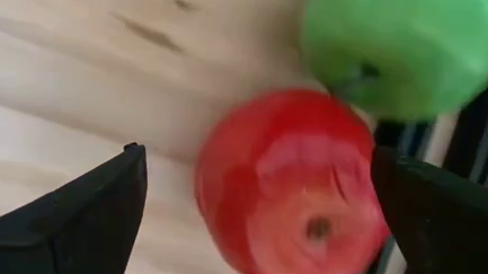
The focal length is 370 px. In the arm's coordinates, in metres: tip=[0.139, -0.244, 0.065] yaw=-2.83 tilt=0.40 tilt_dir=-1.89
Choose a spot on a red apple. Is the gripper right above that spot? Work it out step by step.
Red apple: pixel (290, 189)
Going straight down, the gripper lands at: (242, 144)
Gap right in the picture ≈ 0.015 m
Gap up in the picture ≈ -0.015 m
Picture right, in the arm's axes = (cos(yaw), sin(yaw)) = (cos(-2.83), sin(-2.83)) = (-0.952, -0.307)
Picture up, in the arm's axes = (-sin(yaw), cos(yaw)) = (0.307, -0.952)
Move = gap right * picture right + gap up * picture up = 0.015 * (-0.952, -0.307) + (-0.015) * (0.307, -0.952) = (-0.019, 0.010) m
Goal = tip + move = (0.139, -0.244) + (-0.019, 0.010) = (0.120, -0.234) m
Distance to move = sqrt((-0.019)^2 + 0.010^2) = 0.021 m
Lined up (within 0.02 m)? 0.021 >= 0.02, so no
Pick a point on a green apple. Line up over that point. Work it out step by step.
Green apple: pixel (408, 17)
Going straight down, the gripper lands at: (242, 144)
Gap right in the picture ≈ 0.058 m
Gap up in the picture ≈ 0.047 m
Picture right, in the arm's axes = (cos(yaw), sin(yaw)) = (cos(-2.83), sin(-2.83)) = (-0.952, -0.307)
Picture up, in the arm's axes = (-sin(yaw), cos(yaw)) = (0.307, -0.952)
Move = gap right * picture right + gap up * picture up = 0.058 * (-0.952, -0.307) + 0.047 * (0.307, -0.952) = (-0.041, -0.063) m
Goal = tip + move = (0.139, -0.244) + (-0.041, -0.063) = (0.098, -0.307) m
Distance to move = sqrt((-0.041)^2 + (-0.063)^2) = 0.075 m
Lined up to begin with (within 0.02 m)? 0.075 >= 0.02, so no
